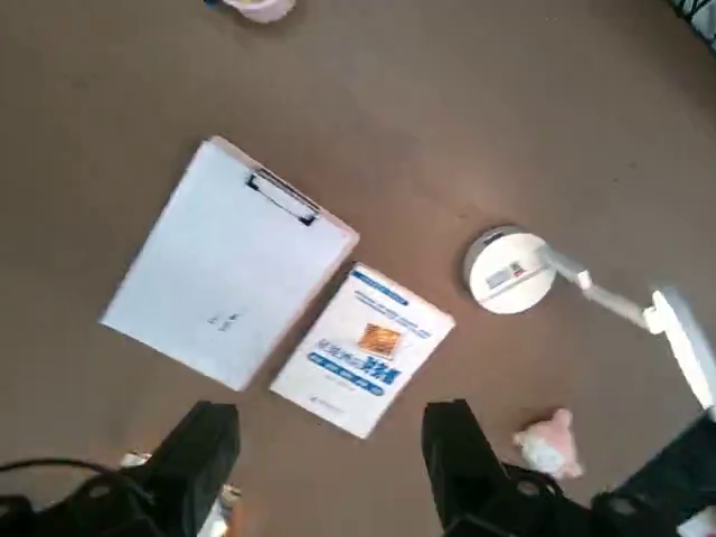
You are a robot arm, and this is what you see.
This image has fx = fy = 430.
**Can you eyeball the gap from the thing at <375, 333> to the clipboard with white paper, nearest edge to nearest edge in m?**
0.017

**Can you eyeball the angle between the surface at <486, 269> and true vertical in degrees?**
89

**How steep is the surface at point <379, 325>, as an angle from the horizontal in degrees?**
2

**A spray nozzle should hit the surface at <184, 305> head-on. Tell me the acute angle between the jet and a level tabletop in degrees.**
89

